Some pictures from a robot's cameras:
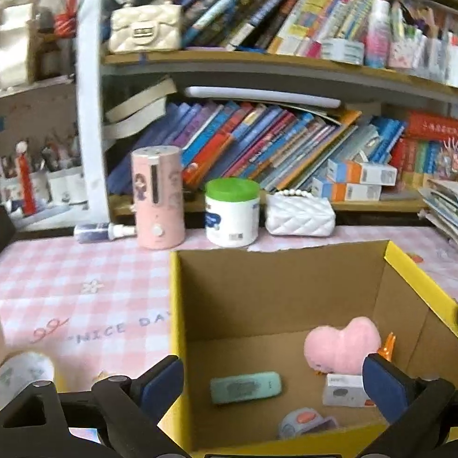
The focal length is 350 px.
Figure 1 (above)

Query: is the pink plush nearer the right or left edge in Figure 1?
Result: Right
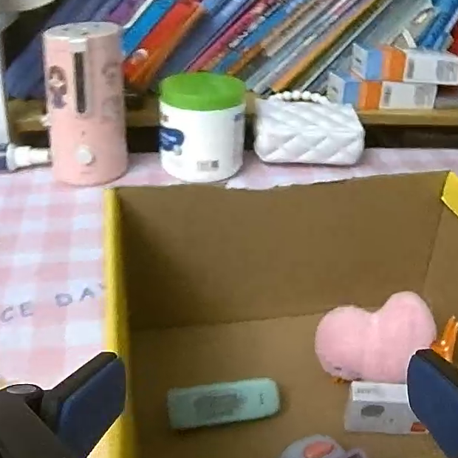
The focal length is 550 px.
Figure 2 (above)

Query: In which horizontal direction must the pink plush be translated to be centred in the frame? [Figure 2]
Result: Left
